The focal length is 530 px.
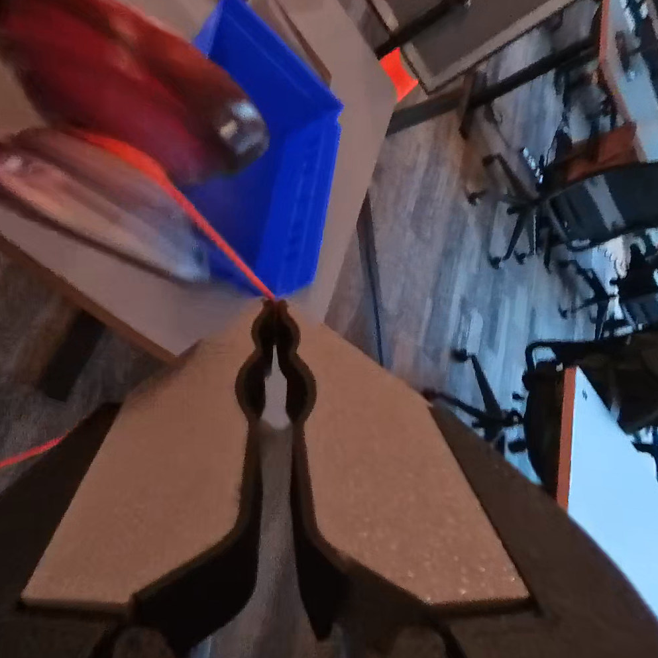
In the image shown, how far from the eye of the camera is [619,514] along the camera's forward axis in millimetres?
1718

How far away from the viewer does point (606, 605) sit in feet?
0.217

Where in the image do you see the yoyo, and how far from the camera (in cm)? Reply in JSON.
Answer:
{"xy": [116, 106], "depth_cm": 8.3}

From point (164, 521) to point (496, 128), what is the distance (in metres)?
3.920

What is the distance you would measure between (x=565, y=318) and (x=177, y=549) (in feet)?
13.743

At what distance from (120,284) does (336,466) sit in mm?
532

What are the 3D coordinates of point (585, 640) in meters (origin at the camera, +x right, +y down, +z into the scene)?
(0.029, 0.036, 0.062)

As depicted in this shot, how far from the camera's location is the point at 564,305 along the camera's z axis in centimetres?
396.9

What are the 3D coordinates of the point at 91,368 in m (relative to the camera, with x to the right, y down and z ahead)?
(-0.596, 0.103, 1.275)

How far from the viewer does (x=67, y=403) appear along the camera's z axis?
1.215 meters

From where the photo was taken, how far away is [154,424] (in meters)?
0.088

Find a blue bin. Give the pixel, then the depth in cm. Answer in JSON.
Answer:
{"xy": [281, 167], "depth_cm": 79.0}

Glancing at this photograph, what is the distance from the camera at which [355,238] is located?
7.337 feet

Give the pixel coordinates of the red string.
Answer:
(220, 244)

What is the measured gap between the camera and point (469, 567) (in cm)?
6.9

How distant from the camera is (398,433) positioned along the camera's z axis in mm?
91
